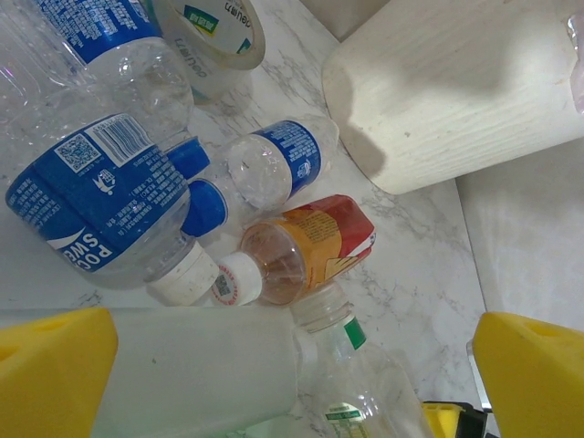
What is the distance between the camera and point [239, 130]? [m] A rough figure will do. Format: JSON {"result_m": 0.30}
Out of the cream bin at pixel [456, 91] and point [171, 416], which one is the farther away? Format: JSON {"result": "cream bin at pixel [456, 91]"}
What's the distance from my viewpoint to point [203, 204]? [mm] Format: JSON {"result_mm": 202}
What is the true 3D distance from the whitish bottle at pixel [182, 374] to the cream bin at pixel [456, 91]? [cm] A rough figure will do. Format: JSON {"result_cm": 33}
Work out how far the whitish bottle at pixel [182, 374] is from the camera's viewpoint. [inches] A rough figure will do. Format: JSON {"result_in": 6}
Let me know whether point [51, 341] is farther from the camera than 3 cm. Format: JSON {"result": true}
